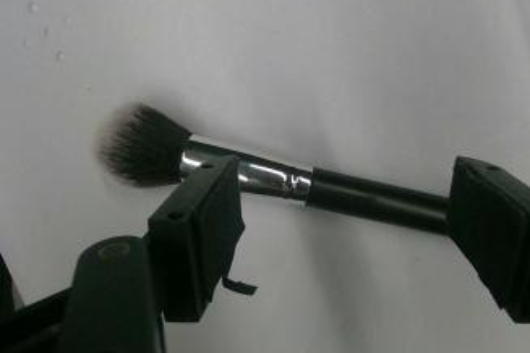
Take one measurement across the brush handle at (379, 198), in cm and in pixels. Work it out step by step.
Physical span ≈ 1.4 cm
Edge pixels: (375, 219), (383, 184)
Span in pixels = √((383 - 375)² + (219 - 184)²) = 36 px
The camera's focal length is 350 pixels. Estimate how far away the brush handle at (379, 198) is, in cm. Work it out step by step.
Depth = focal length × physical span / span in pixels = 350 × 1.4 / 36 = 13.6 cm
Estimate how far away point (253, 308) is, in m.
0.160
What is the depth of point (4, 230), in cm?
15.2
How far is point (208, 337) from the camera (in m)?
0.160
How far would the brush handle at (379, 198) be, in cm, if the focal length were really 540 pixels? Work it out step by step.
Depth = focal length × physical span / span in pixels = 540 × 1.4 / 36 = 21.0 cm
